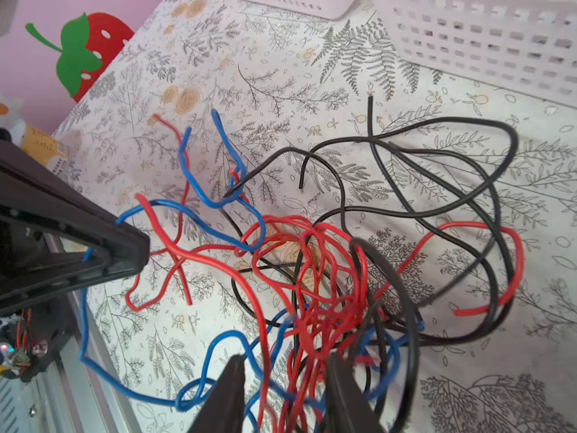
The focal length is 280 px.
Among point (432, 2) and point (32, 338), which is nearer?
point (432, 2)

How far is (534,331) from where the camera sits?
0.509ft

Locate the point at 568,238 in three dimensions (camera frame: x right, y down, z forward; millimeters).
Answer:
(163, 12, 163)

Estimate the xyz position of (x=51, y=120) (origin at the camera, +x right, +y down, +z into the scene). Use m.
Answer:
(-0.443, -0.168, 0.510)

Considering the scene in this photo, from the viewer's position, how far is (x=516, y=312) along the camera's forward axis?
0.161 meters

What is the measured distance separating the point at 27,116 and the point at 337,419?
2.182 feet

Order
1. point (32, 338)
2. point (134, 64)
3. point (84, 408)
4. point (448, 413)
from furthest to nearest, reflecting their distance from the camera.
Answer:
point (134, 64)
point (32, 338)
point (84, 408)
point (448, 413)

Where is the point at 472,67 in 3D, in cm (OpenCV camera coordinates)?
(13.1, -9.9, 19.8)

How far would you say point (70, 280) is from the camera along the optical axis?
122 mm

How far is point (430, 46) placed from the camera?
0.203 meters

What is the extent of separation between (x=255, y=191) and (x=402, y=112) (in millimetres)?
142

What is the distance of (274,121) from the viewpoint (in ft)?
0.927

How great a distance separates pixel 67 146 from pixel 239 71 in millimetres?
302

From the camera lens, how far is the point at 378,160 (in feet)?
0.736

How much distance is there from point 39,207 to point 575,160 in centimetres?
28.2

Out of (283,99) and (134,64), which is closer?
(283,99)

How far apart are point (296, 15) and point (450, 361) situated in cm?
35.6

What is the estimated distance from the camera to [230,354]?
0.707ft

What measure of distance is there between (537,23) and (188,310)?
0.290 meters

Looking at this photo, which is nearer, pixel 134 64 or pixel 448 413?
pixel 448 413

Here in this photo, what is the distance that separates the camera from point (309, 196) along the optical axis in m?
0.237

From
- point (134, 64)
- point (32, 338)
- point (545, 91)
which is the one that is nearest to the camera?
point (545, 91)

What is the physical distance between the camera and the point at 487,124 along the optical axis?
20.2 cm
